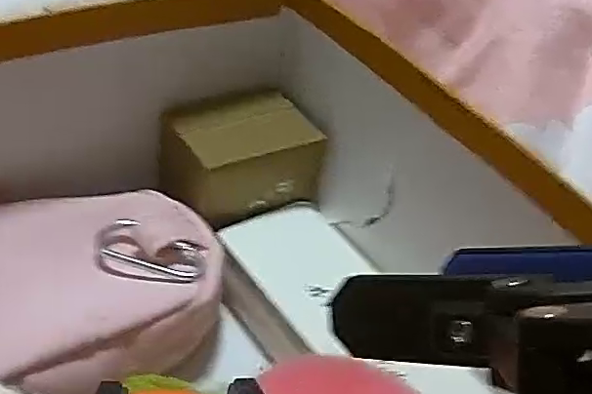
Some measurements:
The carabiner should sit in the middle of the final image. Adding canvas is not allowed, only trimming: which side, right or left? right
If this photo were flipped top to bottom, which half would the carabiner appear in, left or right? left
